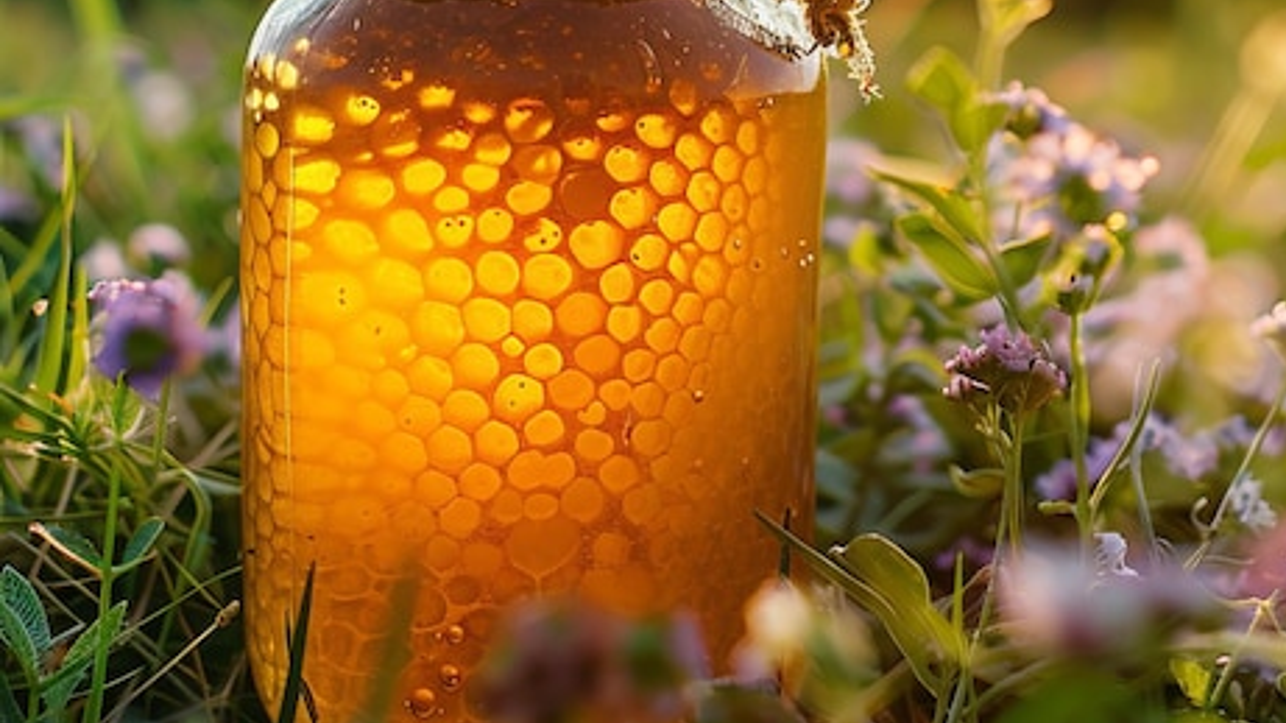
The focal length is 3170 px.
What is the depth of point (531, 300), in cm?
46.5
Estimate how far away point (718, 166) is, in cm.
47.4
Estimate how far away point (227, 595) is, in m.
0.510
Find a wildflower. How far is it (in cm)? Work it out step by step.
Position in the image: (587, 676)
Edges: (478, 682), (707, 671)
Apparent size = sqrt((707 - 478)^2 + (682 - 671)^2) = 229 px
Real size ≈ 2.4 cm
Distance from the camera = focal length * real size / apparent size = 3170 * 2.4 / 229 = 33.2 cm
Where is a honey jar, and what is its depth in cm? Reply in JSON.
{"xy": [525, 221], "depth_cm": 46.3}
